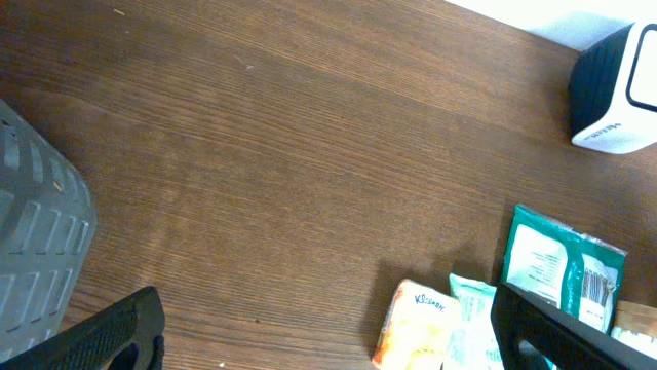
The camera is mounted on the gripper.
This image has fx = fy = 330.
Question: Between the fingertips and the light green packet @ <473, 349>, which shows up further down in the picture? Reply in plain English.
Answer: The light green packet @ <473, 349> is further down in the picture.

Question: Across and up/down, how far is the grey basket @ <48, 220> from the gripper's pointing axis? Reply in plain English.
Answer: The alignment correction needed for the grey basket @ <48, 220> in the gripper frame is 0.158m left and 0.027m down.

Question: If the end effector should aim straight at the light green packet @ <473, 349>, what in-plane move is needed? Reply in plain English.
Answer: In its own frame, the gripper should go toward the light green packet @ <473, 349> by 0.126m right and 0.183m down.

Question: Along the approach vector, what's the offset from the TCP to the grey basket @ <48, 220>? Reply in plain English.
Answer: The approach-axis offset between the TCP and the grey basket is 0.087m.

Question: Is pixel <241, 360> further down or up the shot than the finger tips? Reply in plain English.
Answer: In the shot, pixel <241, 360> appears further down.

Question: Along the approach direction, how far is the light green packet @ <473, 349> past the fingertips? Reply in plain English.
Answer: The approach-axis offset between the TCP and the light green packet @ <473, 349> is 0.126m.

